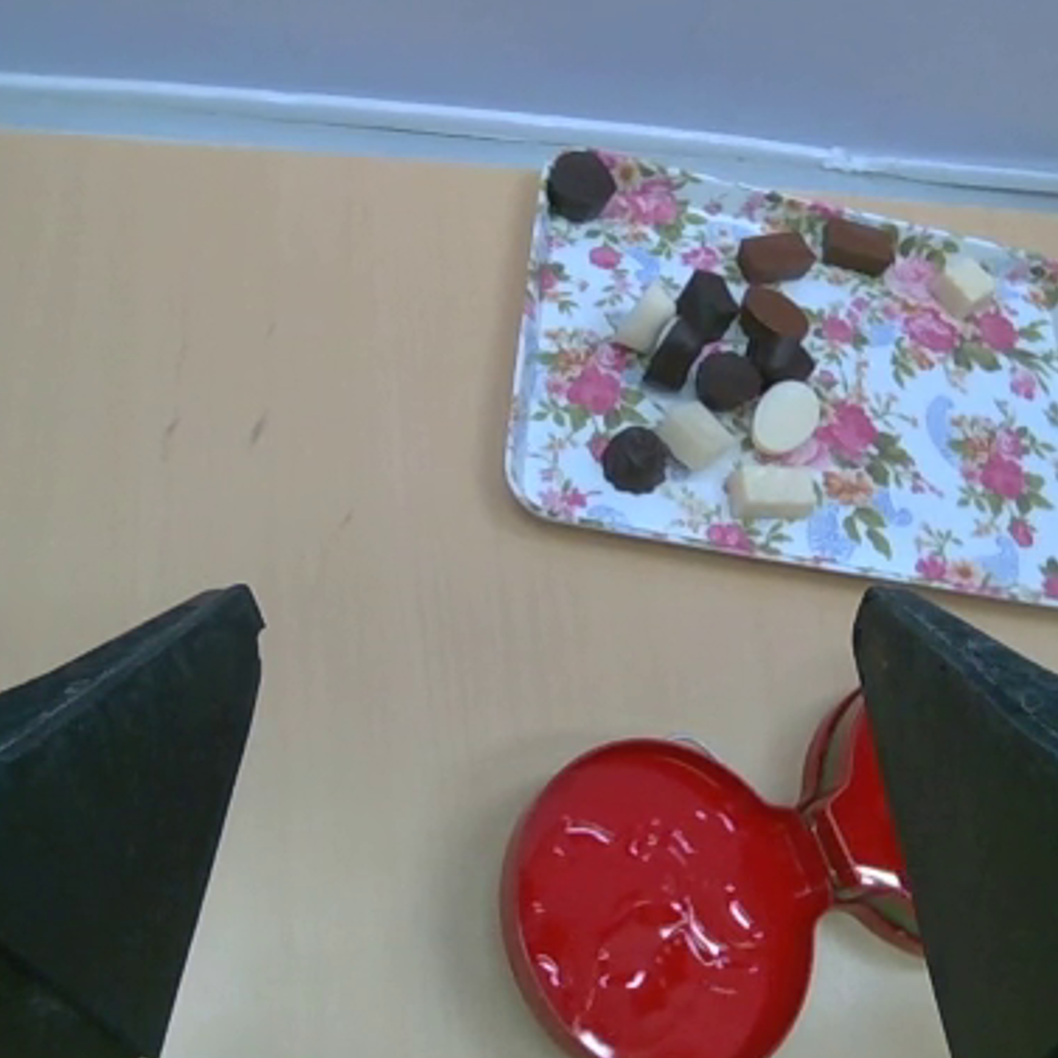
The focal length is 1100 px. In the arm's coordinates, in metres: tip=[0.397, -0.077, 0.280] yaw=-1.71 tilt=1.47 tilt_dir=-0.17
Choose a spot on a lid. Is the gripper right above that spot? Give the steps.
Lid: pixel (669, 893)
Spot straight below the gripper: (403, 954)
Offset right in the image: about 0.085 m
Offset up in the image: about 0.017 m
Image right, in the arm's axes = (cos(yaw), sin(yaw)) = (cos(-1.71), sin(-1.71)) = (-0.139, -0.990)
Image up, in the arm's axes = (-sin(yaw), cos(yaw)) = (0.990, -0.139)
Move = offset right * image right + offset up * image up = 0.085 * (-0.139, -0.990) + 0.017 * (0.990, -0.139) = (0.005, -0.087) m
Target = tip + move = (0.397, -0.077) + (0.005, -0.087) = (0.402, -0.164) m
Length of the move = sqrt(0.005^2 + (-0.087)^2) = 0.087 m
Lined up (within 0.02 m)? 0.087 >= 0.02, so no
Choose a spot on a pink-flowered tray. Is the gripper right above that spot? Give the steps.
Pink-flowered tray: pixel (963, 450)
Spot straight below the gripper: (403, 954)
Offset right in the image: about 0.245 m
Offset up in the image: about 0.231 m
Image right, in the arm's axes = (cos(yaw), sin(yaw)) = (cos(-1.71), sin(-1.71)) = (-0.139, -0.990)
Image up, in the arm's axes = (-sin(yaw), cos(yaw)) = (0.990, -0.139)
Move = offset right * image right + offset up * image up = 0.245 * (-0.139, -0.990) + 0.231 * (0.990, -0.139) = (0.195, -0.275) m
Target = tip + move = (0.397, -0.077) + (0.195, -0.275) = (0.592, -0.352) m
Length of the move = sqrt(0.195^2 + (-0.275)^2) = 0.337 m
Lined up (within 0.02 m)? 0.337 >= 0.02, so no
